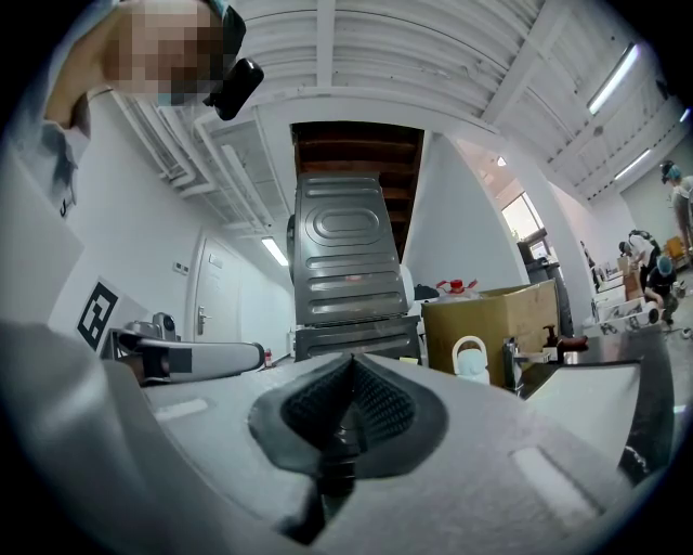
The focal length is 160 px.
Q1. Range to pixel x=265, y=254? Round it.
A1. 3.2 m.

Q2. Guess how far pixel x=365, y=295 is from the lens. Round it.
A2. 0.7 m.

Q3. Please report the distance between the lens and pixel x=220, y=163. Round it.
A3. 1.1 m.

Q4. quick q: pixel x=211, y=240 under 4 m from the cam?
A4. Yes.

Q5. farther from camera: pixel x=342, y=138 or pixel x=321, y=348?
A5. Pixel x=342, y=138.

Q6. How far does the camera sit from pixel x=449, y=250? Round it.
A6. 1.4 m.

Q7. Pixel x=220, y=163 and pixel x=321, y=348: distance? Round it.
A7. 1.8 m.

